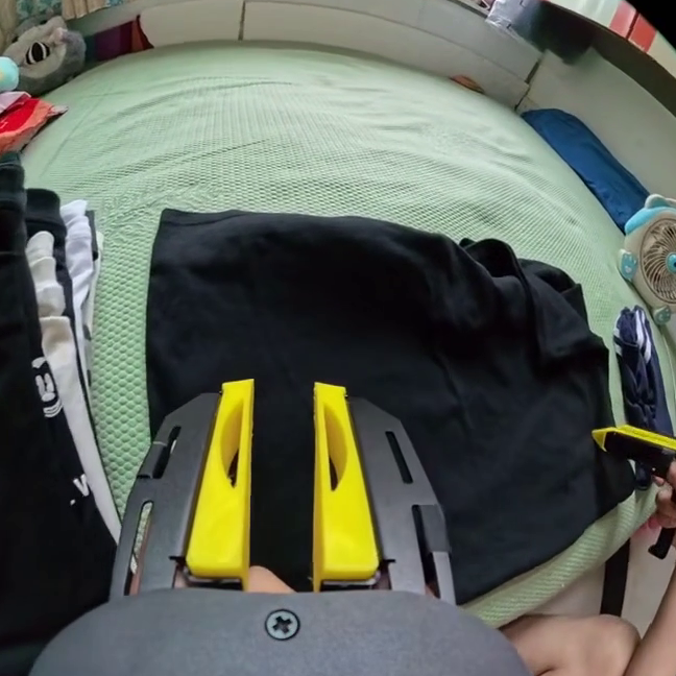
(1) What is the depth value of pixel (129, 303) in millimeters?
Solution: around 278 mm
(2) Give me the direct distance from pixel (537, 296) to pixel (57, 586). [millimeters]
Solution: around 543 mm
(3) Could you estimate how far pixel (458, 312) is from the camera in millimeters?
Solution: around 348 mm
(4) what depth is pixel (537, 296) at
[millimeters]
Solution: around 327 mm
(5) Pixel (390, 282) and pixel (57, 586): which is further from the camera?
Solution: pixel (390, 282)
